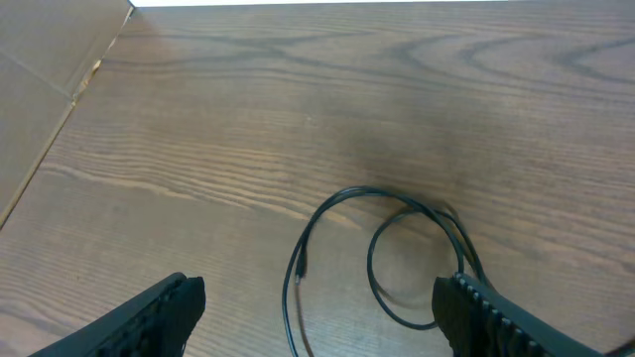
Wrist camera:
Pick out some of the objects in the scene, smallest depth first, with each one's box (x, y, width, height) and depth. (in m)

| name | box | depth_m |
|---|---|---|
| black cable | [282, 186, 209, 171] | 0.358 |
| brown cardboard box | [0, 0, 132, 224] | 0.495 |

